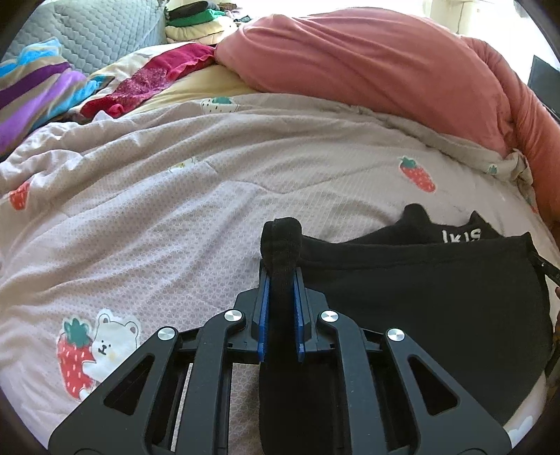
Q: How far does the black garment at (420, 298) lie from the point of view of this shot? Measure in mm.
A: 130 mm.
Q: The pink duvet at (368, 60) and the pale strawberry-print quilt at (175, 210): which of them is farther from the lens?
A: The pink duvet.
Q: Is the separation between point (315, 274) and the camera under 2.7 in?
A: No.
